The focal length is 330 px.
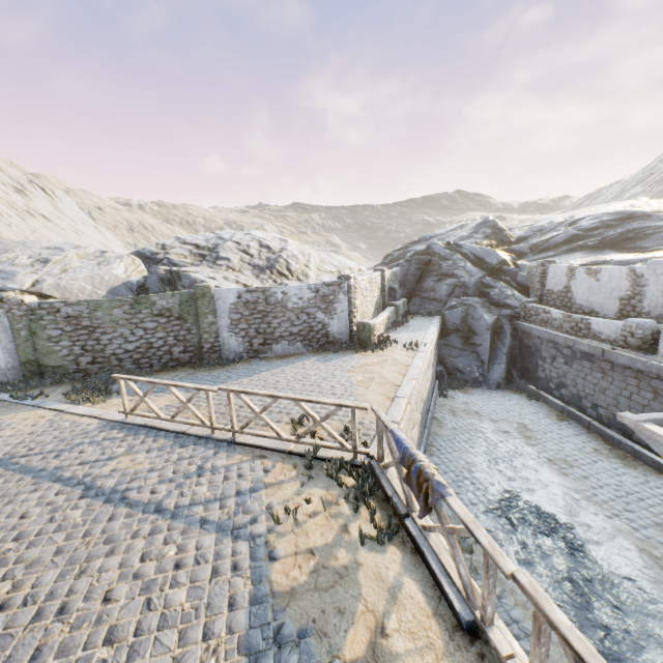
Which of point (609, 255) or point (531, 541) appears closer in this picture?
point (531, 541)

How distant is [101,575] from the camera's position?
4.38 m

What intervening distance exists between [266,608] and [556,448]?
12.3 m

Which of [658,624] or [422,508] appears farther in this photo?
[658,624]

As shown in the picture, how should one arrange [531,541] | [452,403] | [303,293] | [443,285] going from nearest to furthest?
[531,541]
[303,293]
[452,403]
[443,285]

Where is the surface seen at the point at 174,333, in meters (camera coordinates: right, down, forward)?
(-6.21, 0.06, 13.12)

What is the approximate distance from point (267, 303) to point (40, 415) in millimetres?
7959

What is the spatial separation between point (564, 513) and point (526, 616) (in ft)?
11.9

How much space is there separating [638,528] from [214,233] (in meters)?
27.3

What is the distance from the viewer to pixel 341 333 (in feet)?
48.4

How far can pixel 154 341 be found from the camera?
13.0 m

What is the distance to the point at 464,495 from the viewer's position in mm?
10023

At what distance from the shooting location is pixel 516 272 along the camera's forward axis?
20062mm

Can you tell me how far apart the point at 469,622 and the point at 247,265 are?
65.0 ft

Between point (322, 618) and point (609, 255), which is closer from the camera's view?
point (322, 618)

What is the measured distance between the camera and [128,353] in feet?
42.3

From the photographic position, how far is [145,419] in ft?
28.8

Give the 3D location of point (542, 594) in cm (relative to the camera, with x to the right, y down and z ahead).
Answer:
(169, 210, 265)

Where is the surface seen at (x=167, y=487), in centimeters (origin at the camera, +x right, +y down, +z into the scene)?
(-301, 286, 607)

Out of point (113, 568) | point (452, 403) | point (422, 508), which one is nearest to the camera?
point (422, 508)

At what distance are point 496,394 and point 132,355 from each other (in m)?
16.9

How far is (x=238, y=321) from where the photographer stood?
44.7ft

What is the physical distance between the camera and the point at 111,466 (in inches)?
269
